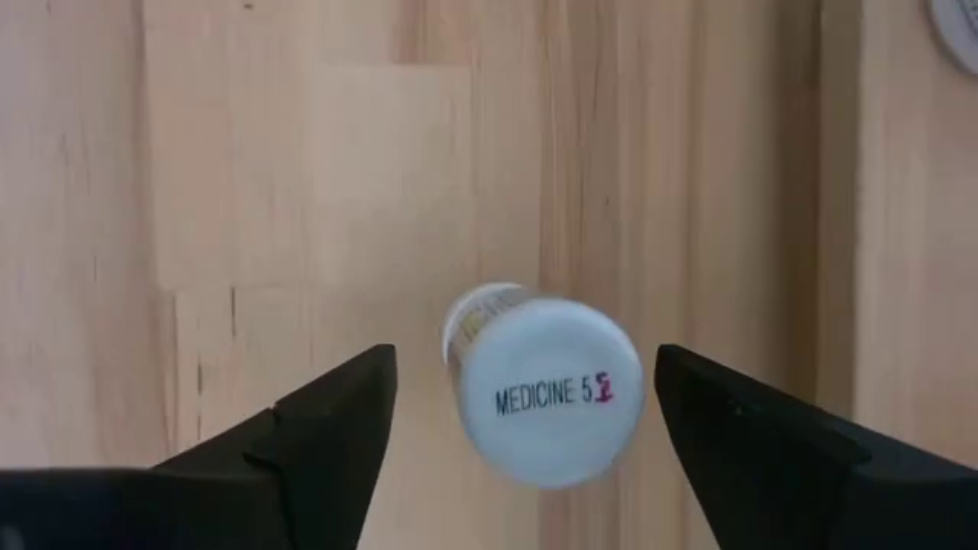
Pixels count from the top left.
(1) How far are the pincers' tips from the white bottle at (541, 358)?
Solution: 0.9 inches
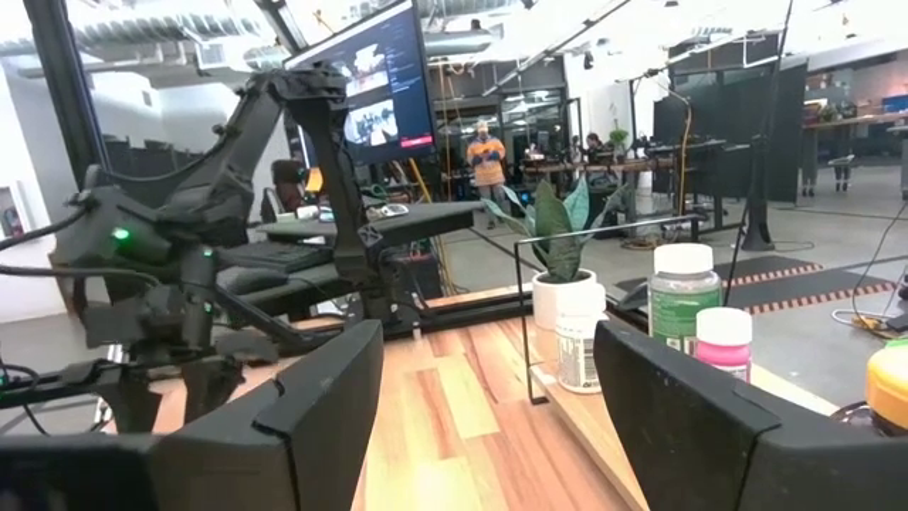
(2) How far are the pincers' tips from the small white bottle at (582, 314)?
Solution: 12.4 inches
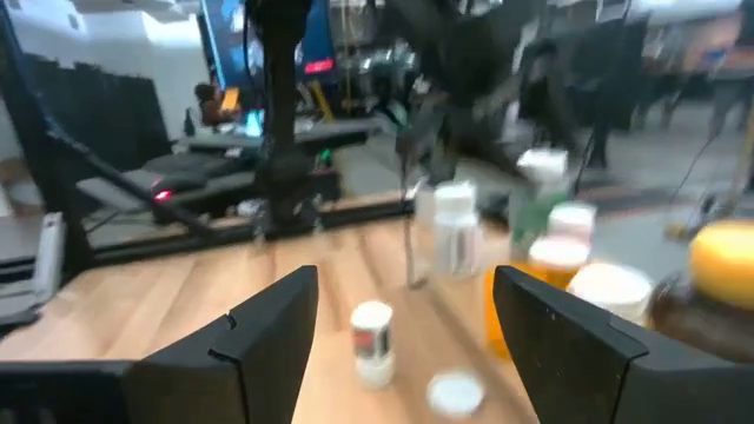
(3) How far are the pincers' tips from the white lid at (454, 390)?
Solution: 10.1 inches
